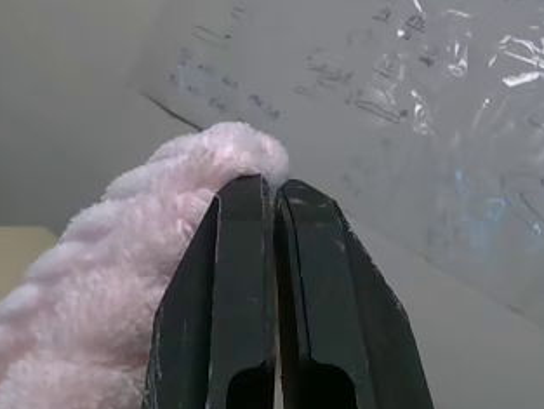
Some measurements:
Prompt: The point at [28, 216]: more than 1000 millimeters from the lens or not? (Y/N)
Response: Y

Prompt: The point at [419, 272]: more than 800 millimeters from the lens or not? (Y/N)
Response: Y

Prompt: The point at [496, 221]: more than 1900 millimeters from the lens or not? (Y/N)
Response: N

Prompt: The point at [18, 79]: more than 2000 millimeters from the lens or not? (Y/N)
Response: N

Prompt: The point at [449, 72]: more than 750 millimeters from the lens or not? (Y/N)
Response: Y

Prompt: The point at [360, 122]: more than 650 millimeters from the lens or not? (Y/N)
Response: Y

